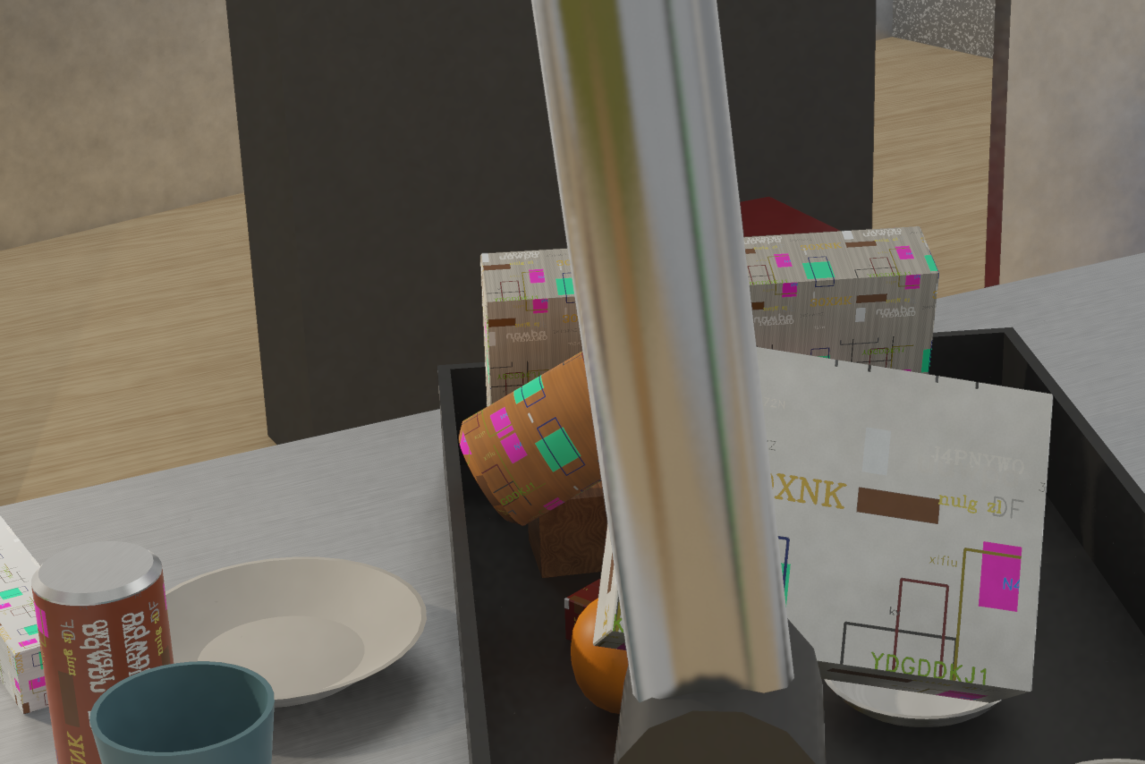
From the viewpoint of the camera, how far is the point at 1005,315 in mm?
1737

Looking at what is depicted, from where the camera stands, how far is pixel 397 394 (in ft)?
9.625

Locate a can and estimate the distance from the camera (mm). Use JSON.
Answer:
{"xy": [97, 632], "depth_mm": 1086}

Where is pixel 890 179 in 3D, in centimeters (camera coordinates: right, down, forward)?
(60.8, -38.8, 414.5)

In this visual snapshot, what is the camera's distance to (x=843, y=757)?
1.136 m

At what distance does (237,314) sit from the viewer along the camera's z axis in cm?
357.9

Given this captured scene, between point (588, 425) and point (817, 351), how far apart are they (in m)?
0.189

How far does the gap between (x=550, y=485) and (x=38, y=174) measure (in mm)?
2871

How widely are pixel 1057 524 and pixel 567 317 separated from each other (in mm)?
342

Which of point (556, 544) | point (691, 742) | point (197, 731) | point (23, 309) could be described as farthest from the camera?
point (23, 309)

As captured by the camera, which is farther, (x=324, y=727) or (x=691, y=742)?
(x=324, y=727)

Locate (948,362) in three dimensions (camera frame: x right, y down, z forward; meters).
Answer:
(0.261, -0.013, 1.502)

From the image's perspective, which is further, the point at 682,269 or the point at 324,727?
the point at 324,727

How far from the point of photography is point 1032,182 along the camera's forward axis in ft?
8.711

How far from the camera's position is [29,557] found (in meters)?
1.308

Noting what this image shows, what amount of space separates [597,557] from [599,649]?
191 millimetres

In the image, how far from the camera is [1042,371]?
142.8 cm

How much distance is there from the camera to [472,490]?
4.785 ft
